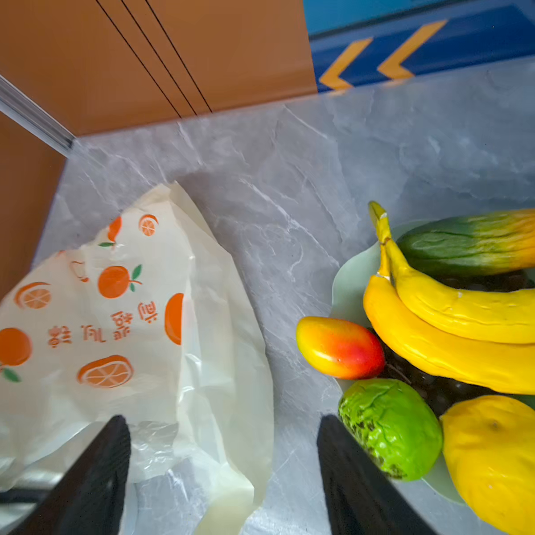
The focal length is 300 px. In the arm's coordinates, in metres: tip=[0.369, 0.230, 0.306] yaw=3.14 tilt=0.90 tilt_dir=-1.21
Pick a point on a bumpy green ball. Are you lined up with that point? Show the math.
Bumpy green ball: at (390, 428)
Where the gripper would land if lowered vertically: (335, 398)
Error right in the image ≈ 0.050 m
Error up in the image ≈ -0.015 m
Image right, in the arm's axes = (cos(yaw), sin(yaw)) = (cos(3.14), sin(3.14)) = (-1.000, 0.002)
Image up, in the arm's axes = (-sin(yaw), cos(yaw)) = (-0.002, -1.000)
Move = error right × image right + error up × image up = 0.050 × (-1.000, 0.002) + (-0.015) × (-0.002, -1.000) = (-0.050, 0.015) m
New position = tip + move = (0.369, 0.230) + (-0.050, 0.015) = (0.319, 0.245) m
Length of the move = √((-0.050)² + 0.015²) = 0.052 m
Lined up (within 0.02 m)? 0.052 ≥ 0.02, so no
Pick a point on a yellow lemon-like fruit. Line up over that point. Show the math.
Yellow lemon-like fruit: at (508, 462)
Where the gripper would land if lowered vertically: (335, 398)
Error right in the image ≈ 0.114 m
Error up in the image ≈ -0.029 m
Image right, in the arm's axes = (cos(yaw), sin(yaw)) = (cos(3.14), sin(3.14)) = (-1.000, 0.002)
Image up, in the arm's axes = (-sin(yaw), cos(yaw)) = (-0.002, -1.000)
Move = error right × image right + error up × image up = 0.114 × (-1.000, 0.002) + (-0.029) × (-0.002, -1.000) = (-0.114, 0.029) m
New position = tip + move = (0.369, 0.230) + (-0.114, 0.029) = (0.255, 0.259) m
Length of the move = √((-0.114)² + 0.029²) = 0.118 m
Lined up before moving (within 0.02 m)? 0.118 ≥ 0.02, so no
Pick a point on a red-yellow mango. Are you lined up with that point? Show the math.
Red-yellow mango: at (340, 347)
Where the gripper would land if lowered vertically: (335, 398)
Error right in the image ≈ 0.020 m
Error up in the image ≈ 0.043 m
Image right, in the arm's axes = (cos(yaw), sin(yaw)) = (cos(3.14), sin(3.14)) = (-1.000, 0.002)
Image up, in the arm's axes = (-sin(yaw), cos(yaw)) = (-0.002, -1.000)
Move = error right × image right + error up × image up = 0.020 × (-1.000, 0.002) + 0.043 × (-0.002, -1.000) = (-0.020, -0.043) m
New position = tip + move = (0.369, 0.230) + (-0.020, -0.043) = (0.349, 0.187) m
Length of the move = √((-0.020)² + (-0.043)²) = 0.047 m
Lined up (within 0.02 m)? 0.047 ≥ 0.02, so no
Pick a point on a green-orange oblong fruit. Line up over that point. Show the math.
Green-orange oblong fruit: at (491, 241)
Where the gripper would land if lowered vertically: (335, 398)
Error right in the image ≈ 0.146 m
Error up in the image ≈ 0.115 m
Image right, in the arm's axes = (cos(yaw), sin(yaw)) = (cos(3.14), sin(3.14)) = (-1.000, 0.002)
Image up, in the arm's axes = (-sin(yaw), cos(yaw)) = (-0.002, -1.000)
Move = error right × image right + error up × image up = 0.146 × (-1.000, 0.002) + 0.115 × (-0.002, -1.000) = (-0.146, -0.115) m
New position = tip + move = (0.369, 0.230) + (-0.146, -0.115) = (0.223, 0.115) m
Length of the move = √((-0.146)² + (-0.115)²) = 0.186 m
Lined up before moving (within 0.02 m)? 0.186 ≥ 0.02, so no
